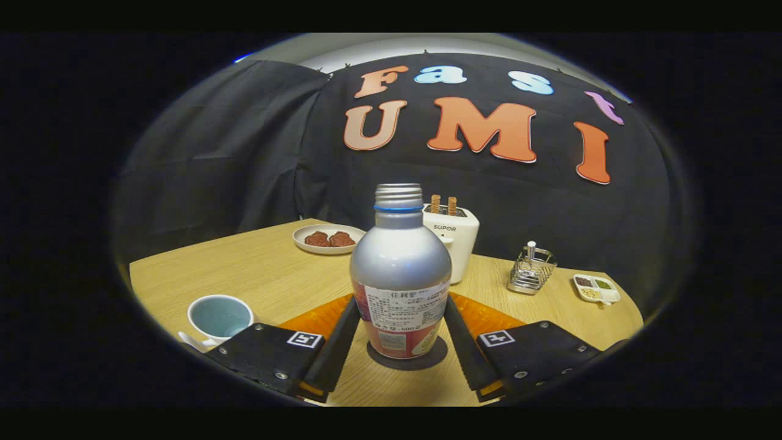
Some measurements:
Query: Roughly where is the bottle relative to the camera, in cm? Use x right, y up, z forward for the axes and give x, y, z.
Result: (0.2, -2.8, 10.3)
